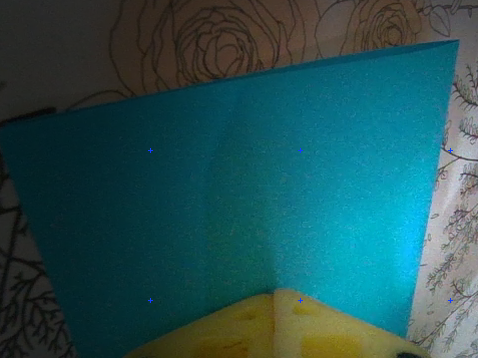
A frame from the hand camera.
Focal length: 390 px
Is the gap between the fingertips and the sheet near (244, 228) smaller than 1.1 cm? no
